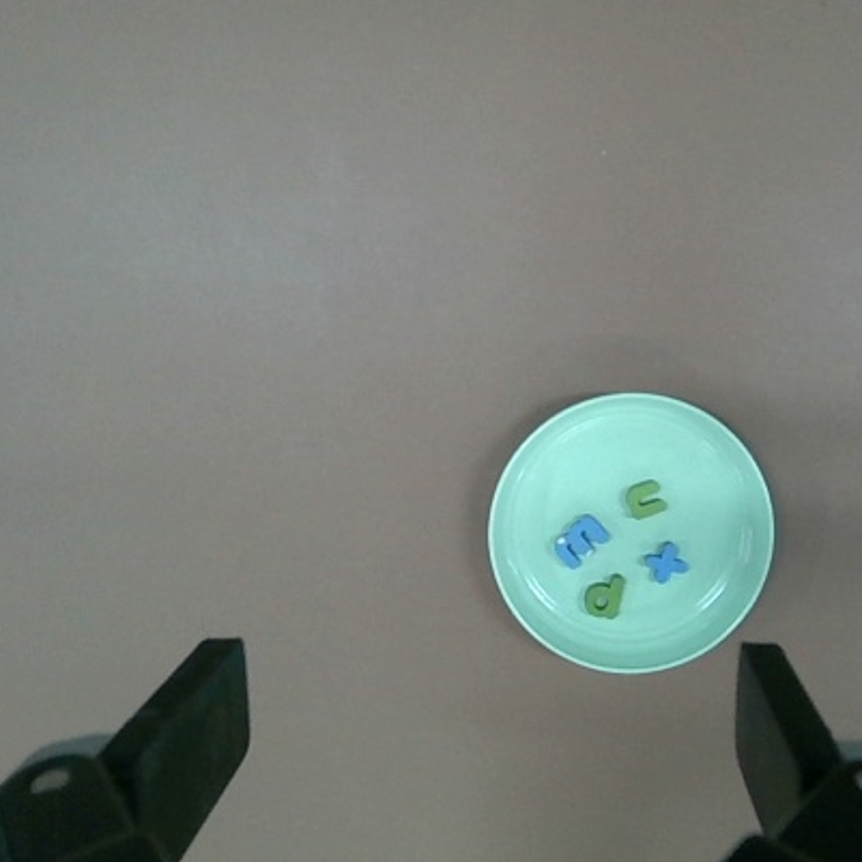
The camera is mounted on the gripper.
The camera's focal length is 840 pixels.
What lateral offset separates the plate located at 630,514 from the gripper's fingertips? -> 7.2 cm to the right
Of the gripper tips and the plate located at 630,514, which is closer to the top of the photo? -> the plate located at 630,514
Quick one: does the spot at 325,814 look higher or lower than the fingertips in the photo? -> lower
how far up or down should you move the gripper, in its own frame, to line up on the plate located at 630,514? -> 7.8 cm down
